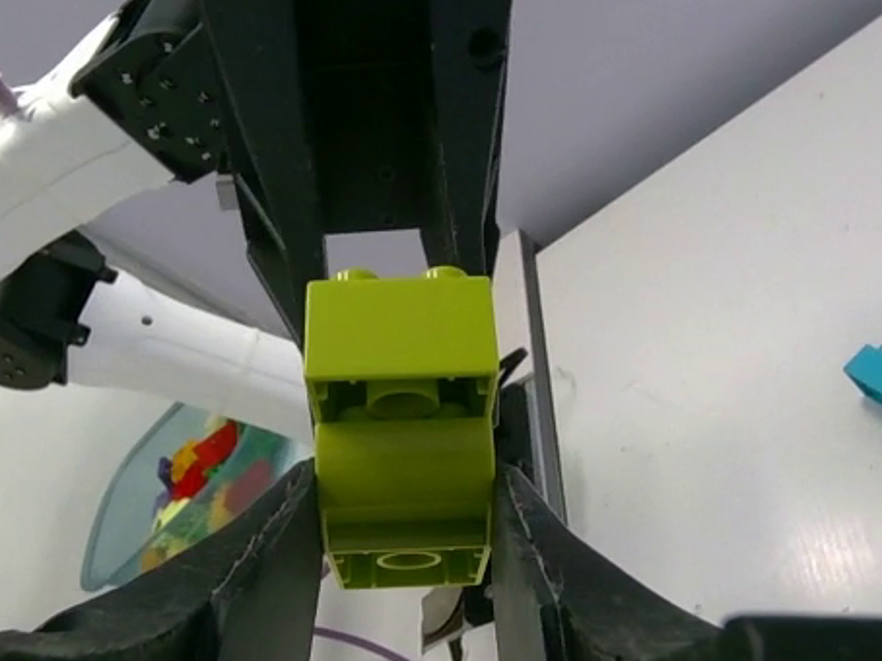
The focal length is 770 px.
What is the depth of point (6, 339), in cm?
42.4
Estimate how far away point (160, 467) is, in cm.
102.3
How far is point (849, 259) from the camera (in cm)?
48.3
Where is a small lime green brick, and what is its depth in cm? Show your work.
Position in the image: (403, 352)
Edges: (314, 430), (491, 426)
Apparent size = sqrt((491 - 314)^2 + (430 - 426)^2) = 177 px
True size: about 3.1 cm
Distance = focal length * true size / apparent size = 770 * 3.1 / 177 = 13.5 cm
